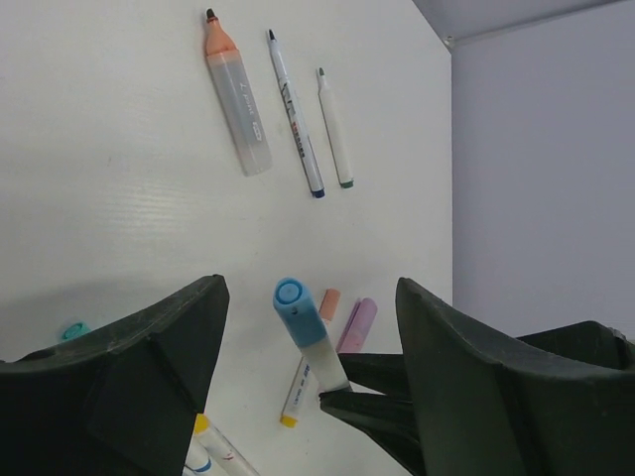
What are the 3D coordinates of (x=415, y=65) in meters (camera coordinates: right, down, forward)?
(0.134, -0.253, 0.555)

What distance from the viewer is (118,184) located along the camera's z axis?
19.4cm

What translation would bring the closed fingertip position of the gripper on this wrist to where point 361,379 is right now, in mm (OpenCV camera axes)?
(25, 53, 45)

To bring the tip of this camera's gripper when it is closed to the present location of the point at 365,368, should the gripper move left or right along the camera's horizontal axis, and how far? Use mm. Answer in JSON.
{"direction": "right", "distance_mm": 26}

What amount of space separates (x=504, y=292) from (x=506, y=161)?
247 millimetres

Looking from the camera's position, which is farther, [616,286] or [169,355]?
[616,286]

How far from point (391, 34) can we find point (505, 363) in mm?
505

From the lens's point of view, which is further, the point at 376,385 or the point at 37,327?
the point at 376,385

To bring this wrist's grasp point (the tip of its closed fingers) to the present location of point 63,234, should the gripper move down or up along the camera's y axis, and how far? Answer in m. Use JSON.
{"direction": "up", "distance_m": 0.019}

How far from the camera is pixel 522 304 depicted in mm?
714

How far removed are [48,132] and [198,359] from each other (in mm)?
128

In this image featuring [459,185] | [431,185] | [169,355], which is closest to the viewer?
[169,355]

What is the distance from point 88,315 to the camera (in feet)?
0.60

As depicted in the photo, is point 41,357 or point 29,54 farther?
point 29,54

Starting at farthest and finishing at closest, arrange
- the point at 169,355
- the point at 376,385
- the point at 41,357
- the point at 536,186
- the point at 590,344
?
the point at 536,186 → the point at 376,385 → the point at 590,344 → the point at 169,355 → the point at 41,357

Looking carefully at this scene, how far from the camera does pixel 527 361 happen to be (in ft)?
0.23

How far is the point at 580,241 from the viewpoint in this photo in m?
0.66

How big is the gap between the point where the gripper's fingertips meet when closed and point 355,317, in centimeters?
25.7

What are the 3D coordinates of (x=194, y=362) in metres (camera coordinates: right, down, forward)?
(-0.037, 0.035, 0.113)

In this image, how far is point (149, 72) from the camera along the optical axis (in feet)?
0.68

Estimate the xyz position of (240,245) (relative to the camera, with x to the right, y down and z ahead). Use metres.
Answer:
(-0.056, 0.002, 0.267)

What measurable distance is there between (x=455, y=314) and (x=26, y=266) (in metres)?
0.17

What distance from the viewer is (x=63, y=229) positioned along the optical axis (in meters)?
0.17

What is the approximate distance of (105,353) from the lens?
0.241 feet

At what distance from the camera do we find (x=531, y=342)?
17.0cm

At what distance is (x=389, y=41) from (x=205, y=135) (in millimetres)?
337

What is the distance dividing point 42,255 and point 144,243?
0.05m
